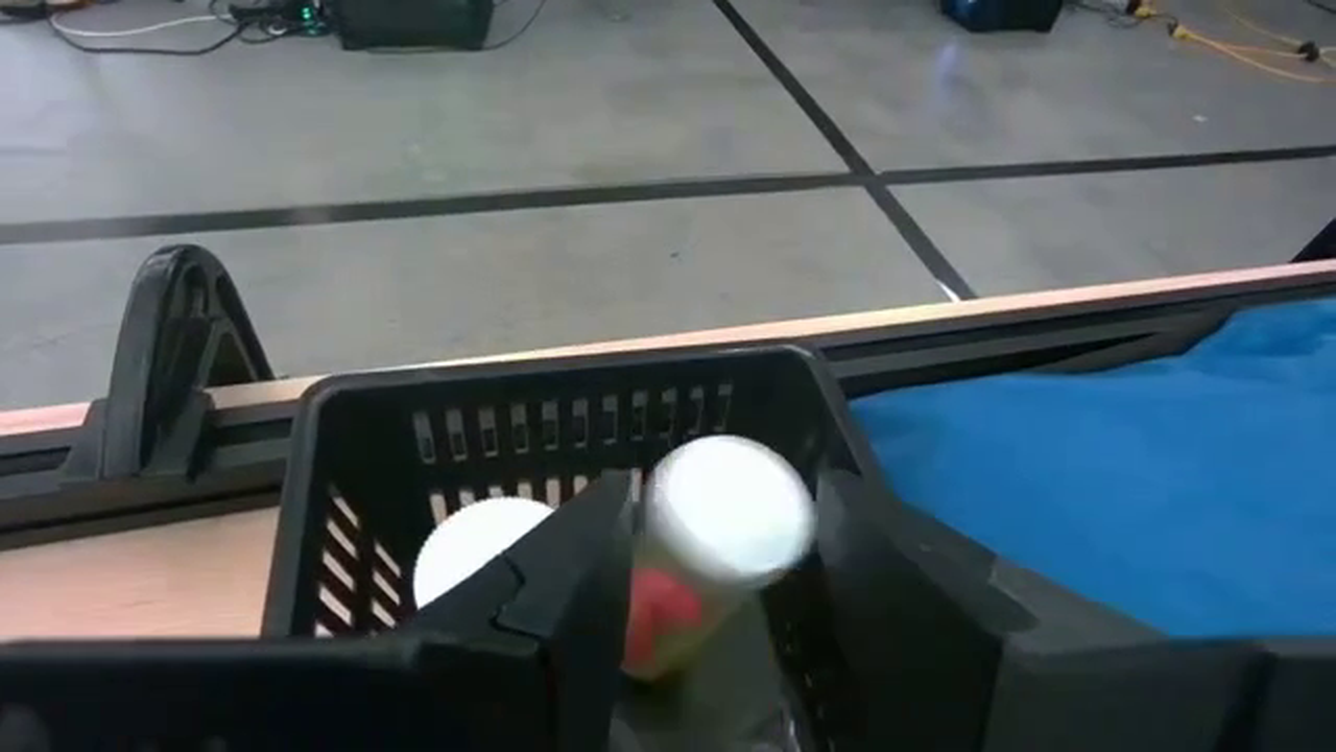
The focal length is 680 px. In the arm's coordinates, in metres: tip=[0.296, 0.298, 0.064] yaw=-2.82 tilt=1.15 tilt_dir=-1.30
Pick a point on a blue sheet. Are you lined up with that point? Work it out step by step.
Blue sheet: at (1130, 460)
Going straight down, the gripper lands at: (684, 661)
Error right in the image ≈ 0.086 m
Error up in the image ≈ 0.023 m
Image right, in the arm's axes = (cos(yaw), sin(yaw)) = (cos(-2.82), sin(-2.82)) = (-0.949, -0.316)
Image up, in the arm's axes = (-sin(yaw), cos(yaw)) = (0.316, -0.949)
Move = error right * image right + error up * image up = 0.086 * (-0.949, -0.316) + 0.023 * (0.316, -0.949) = (-0.074, -0.049) m
Goal = tip + move = (0.296, 0.298) + (-0.074, -0.049) = (0.222, 0.249) m
Distance to move = sqrt((-0.074)^2 + (-0.049)^2) = 0.089 m
Lined up (within 0.02 m)? 0.089 >= 0.02, so no
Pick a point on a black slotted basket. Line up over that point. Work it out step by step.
Black slotted basket: at (368, 481)
Going straight down, the gripper lands at: (684, 661)
Error right in the image ≈ -0.071 m
Error up in the image ≈ 0.021 m
Image right, in the arm's axes = (cos(yaw), sin(yaw)) = (cos(-2.82), sin(-2.82)) = (-0.949, -0.316)
Image up, in the arm's axes = (-sin(yaw), cos(yaw)) = (0.316, -0.949)
Move = error right * image right + error up * image up = -0.071 * (-0.949, -0.316) + 0.021 * (0.316, -0.949) = (0.074, 0.003) m
Goal = tip + move = (0.296, 0.298) + (0.074, 0.003) = (0.370, 0.301) m
Distance to move = sqrt(0.074^2 + 0.003^2) = 0.074 m
Lined up to begin with (within 0.02 m)? 0.074 >= 0.02, so no
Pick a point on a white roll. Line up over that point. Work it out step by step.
White roll: at (719, 512)
Going straight down, the gripper lands at: (684, 661)
Error right in the image ≈ -0.004 m
Error up in the image ≈ -0.010 m, ignoring height (the point only appears above the landing spot because of the viewpoint)
Image right, in the arm's axes = (cos(yaw), sin(yaw)) = (cos(-2.82), sin(-2.82)) = (-0.949, -0.316)
Image up, in the arm's axes = (-sin(yaw), cos(yaw)) = (0.316, -0.949)
Move = error right * image right + error up * image up = -0.004 * (-0.949, -0.316) + (-0.010) * (0.316, -0.949) = (0.001, 0.011) m
Goal = tip + move = (0.296, 0.298) + (0.001, 0.011) = (0.297, 0.309) m
Distance to move = sqrt(0.001^2 + 0.011^2) = 0.011 m
Lined up to begin with (within 0.02 m)? 0.011 < 0.02, so yes
